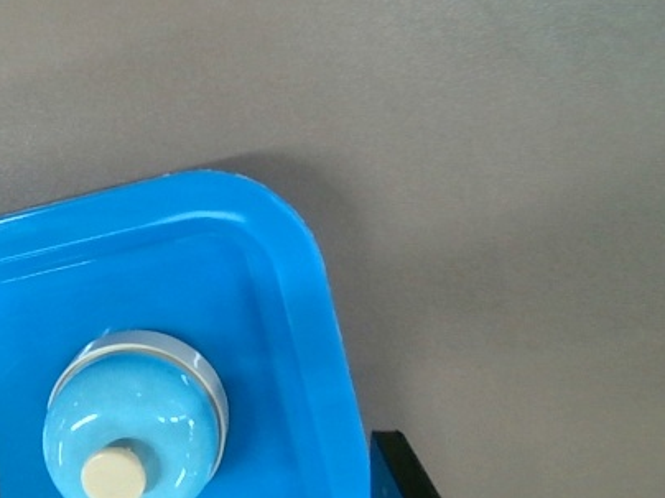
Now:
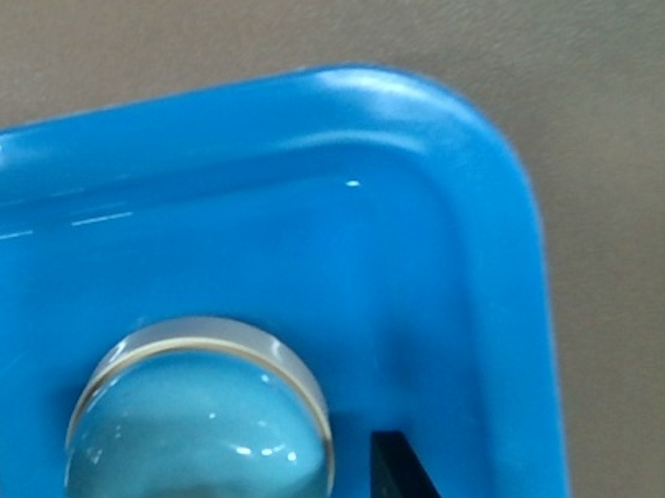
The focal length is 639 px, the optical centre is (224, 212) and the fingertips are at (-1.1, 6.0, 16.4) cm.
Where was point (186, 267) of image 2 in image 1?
[125, 296]
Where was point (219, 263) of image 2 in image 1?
[145, 293]
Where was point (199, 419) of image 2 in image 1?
[126, 395]
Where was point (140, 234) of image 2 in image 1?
[98, 275]
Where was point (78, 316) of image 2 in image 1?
[56, 332]
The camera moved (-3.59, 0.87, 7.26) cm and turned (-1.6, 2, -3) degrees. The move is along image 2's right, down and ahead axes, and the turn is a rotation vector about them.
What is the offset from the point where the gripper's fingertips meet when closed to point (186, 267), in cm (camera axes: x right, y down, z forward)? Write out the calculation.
Match in image 1: (125, 296)
Lens distortion: small
Without the rotation = (125, 296) rotated by (1.6, -2, 3) degrees = (99, 272)
Shift in x = 99 − 186 = -87 px
Pixels from centre = 99 − 224 = -125 px
Depth = (focal length × move right − pixels from centre × move ahead) ÷ shift = (639 × (-3.59) − (-125) × 7.26) ÷ (-87) = (-2294.01 − (-907.5)) ÷ (-87) = -1386.51 ÷ (-87) = 15.9 cm
Right of the camera = (x − centre x) × depth ÷ focal length = (186 − 224) × 15.9 ÷ 639 = -0.9 cm
Down from the camera = (y − centre y) × depth ÷ focal length = (267 − 212) × 15.9 ÷ 639 = 1.4 cm
Offset = (right, down, depth) − fingertips = (-0.9, 1.4, 15.9) − (-1.1, 6.0, 16.4) = (0.2, -4.6, -0.5) cm
Would closing now pinch that exact spot? no
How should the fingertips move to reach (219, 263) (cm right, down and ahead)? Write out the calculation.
Match in image 1: (145, 293)
Lens distortion: small
Without the rotation = (145, 293) rotated by (1.6, -2, 3) degrees = (119, 270)
Shift in x = 119 − 219 = -100 px
Pixels from centre = 119 − 224 = -105 px
Depth = (focal length × move right − pixels from centre × move ahead) ÷ shift = (639 × (-3.59) − (-105) × 7.26) ÷ (-100) = (-2294.01 − (-762.3)) ÷ (-100) = -1531.71 ÷ (-100) = 15.3 cm
Right of the camera = (x − centre x) × depth ÷ focal length = (219 − 224) × 15.3 ÷ 639 = -0.1 cm
Down from the camera = (y − centre y) × depth ÷ focal length = (263 − 212) × 15.3 ÷ 639 = 1.2 cm
Offset = (right, down, depth) − fingertips = (-0.1, 1.2, 15.3) − (-1.1, 6.0, 16.4) = (1.0, -4.8, -1.1) cm
Would closing now pinch that exact spot? no
